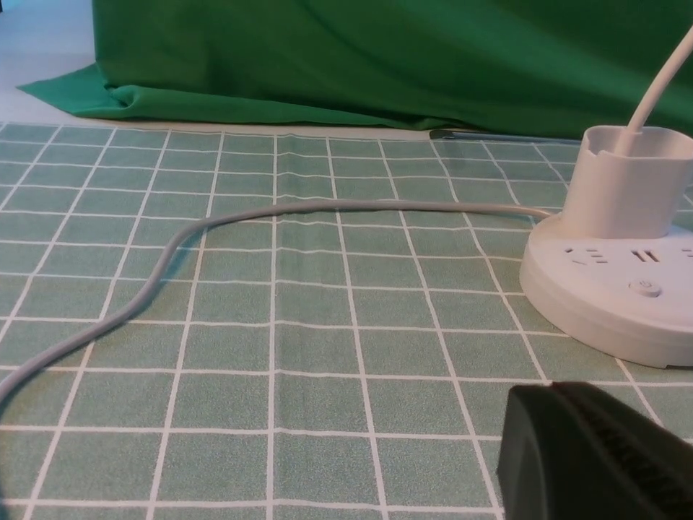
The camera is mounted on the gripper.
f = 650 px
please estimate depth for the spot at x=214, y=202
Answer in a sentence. Relative to the camera, the spot at x=214, y=202 sits at a depth of 48.4 centimetres.
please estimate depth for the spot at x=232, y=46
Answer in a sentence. Relative to the camera, the spot at x=232, y=46 sits at a depth of 61.0 centimetres.
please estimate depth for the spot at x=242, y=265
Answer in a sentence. Relative to the camera, the spot at x=242, y=265 sits at a depth of 41.8 centimetres.
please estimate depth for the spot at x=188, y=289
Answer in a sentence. Relative to the camera, the spot at x=188, y=289 sits at a depth of 39.2 centimetres.
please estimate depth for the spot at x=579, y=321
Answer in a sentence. Relative to the camera, the spot at x=579, y=321 sits at a depth of 38.1 centimetres.
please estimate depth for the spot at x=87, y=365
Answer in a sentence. Relative to the camera, the spot at x=87, y=365 sits at a depth of 33.0 centimetres.
